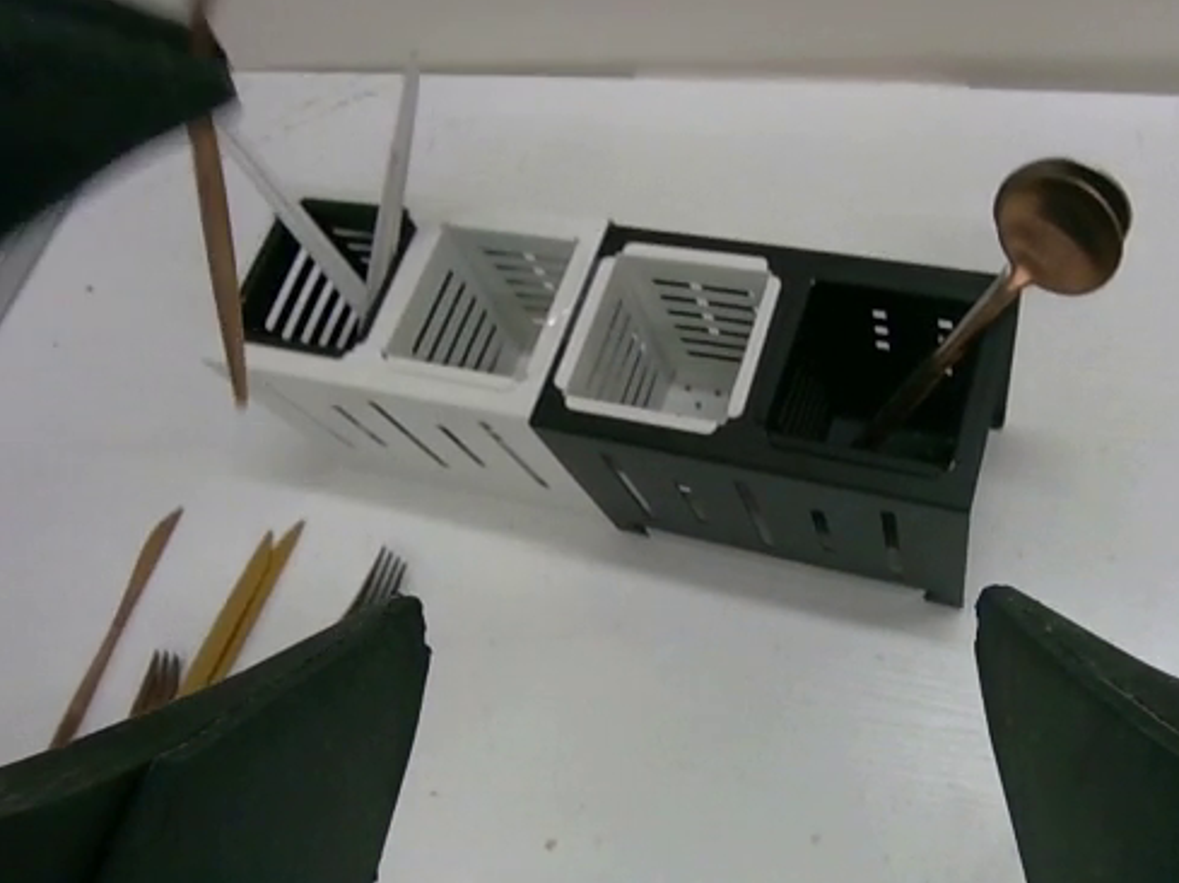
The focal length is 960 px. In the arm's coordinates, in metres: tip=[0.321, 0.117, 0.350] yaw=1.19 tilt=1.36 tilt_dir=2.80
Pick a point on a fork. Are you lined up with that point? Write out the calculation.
Fork: pixel (386, 572)
Where the gripper would land if it went straight down: (866, 856)
Error right in the image ≈ -0.259 m
Error up in the image ≈ 0.158 m
Image right, in the arm's axes = (cos(yaw), sin(yaw)) = (cos(1.19), sin(1.19)) = (0.372, 0.928)
Image up, in the arm's axes = (-sin(yaw), cos(yaw)) = (-0.928, 0.372)
Move = error right × image right + error up × image up = -0.259 × (0.372, 0.928) + 0.158 × (-0.928, 0.372) = (-0.243, -0.182) m
Target = tip + move = (0.321, 0.117) + (-0.243, -0.182) = (0.078, -0.065) m
Length of the move = √((-0.243)² + (-0.182)²) = 0.304 m
Lined up (within 0.02 m)? 0.304 ≥ 0.02, so no
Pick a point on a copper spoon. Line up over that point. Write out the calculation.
Copper spoon: pixel (1062, 215)
Where the gripper would land if it went straight down: (866, 856)
Error right in the image ≈ 0.097 m
Error up in the image ≈ 0.185 m
Image right, in the arm's axes = (cos(yaw), sin(yaw)) = (cos(1.19), sin(1.19)) = (0.372, 0.928)
Image up, in the arm's axes = (-sin(yaw), cos(yaw)) = (-0.928, 0.372)
Move = error right × image right + error up × image up = 0.097 × (0.372, 0.928) + 0.185 × (-0.928, 0.372) = (-0.136, 0.159) m
Target = tip + move = (0.321, 0.117) + (-0.136, 0.159) = (0.185, 0.276) m
Length of the move = √((-0.136)² + 0.159²) = 0.209 m
Lined up already (within 0.02 m)? 0.209 ≥ 0.02, so no
